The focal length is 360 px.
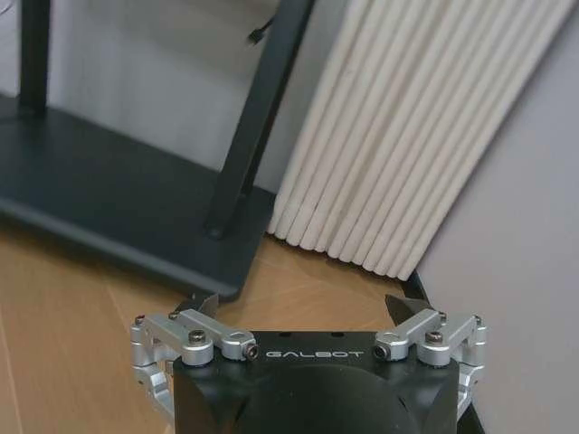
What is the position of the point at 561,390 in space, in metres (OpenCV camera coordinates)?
(0.340, 0.208, 0.432)

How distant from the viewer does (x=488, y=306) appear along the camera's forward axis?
60.0 cm

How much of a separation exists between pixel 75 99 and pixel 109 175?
40.0 centimetres

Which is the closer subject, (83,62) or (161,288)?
(161,288)

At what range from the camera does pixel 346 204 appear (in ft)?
2.667

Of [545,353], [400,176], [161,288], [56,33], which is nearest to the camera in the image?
[545,353]

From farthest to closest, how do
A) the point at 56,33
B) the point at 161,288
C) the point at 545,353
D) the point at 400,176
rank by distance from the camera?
the point at 56,33, the point at 400,176, the point at 161,288, the point at 545,353

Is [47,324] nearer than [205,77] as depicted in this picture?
Yes

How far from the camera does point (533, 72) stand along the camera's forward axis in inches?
26.35

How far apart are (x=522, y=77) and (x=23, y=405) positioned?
0.919 m

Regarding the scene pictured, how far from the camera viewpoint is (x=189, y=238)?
61.2 cm

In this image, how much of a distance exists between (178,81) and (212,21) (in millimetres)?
166

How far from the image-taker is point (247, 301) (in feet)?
2.172

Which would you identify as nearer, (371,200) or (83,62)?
(371,200)

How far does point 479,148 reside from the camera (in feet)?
2.368

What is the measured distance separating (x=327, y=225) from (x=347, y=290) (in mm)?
158

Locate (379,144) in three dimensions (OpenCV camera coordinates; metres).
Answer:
(0.200, -0.163, 0.748)

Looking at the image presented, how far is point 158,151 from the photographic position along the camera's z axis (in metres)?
0.867

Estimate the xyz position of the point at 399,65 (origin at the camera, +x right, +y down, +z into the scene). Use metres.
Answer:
(0.220, -0.300, 0.675)

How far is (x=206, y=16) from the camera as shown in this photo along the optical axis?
813 millimetres

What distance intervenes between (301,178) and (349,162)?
0.366ft

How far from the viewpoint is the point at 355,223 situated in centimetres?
82.3

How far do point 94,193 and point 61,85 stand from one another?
0.496 meters
